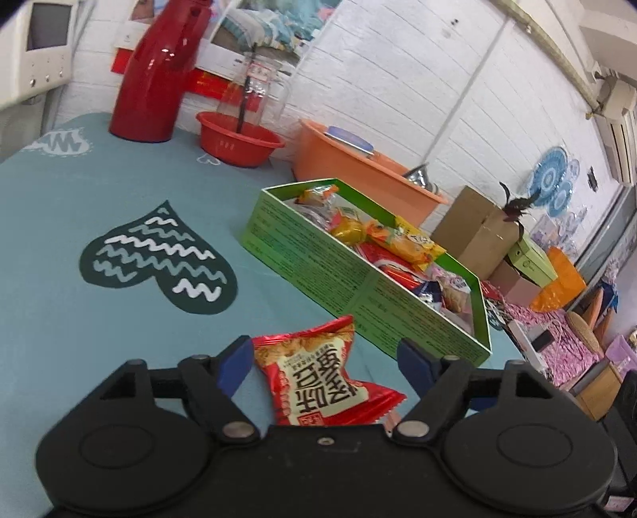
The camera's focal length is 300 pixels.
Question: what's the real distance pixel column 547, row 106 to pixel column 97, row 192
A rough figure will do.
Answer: 1303 mm

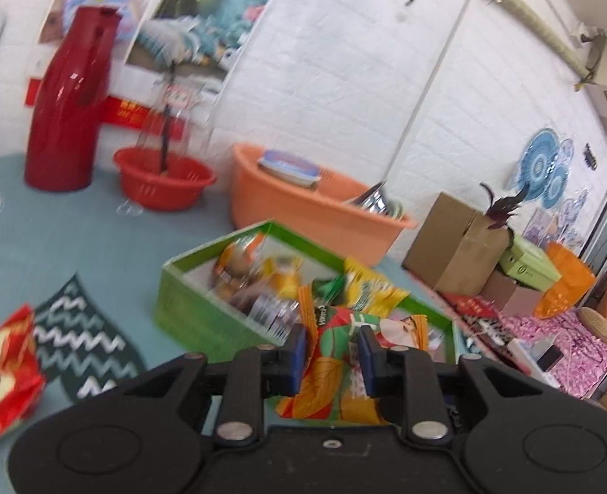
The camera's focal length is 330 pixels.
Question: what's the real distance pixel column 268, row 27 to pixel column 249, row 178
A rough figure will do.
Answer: 322 mm

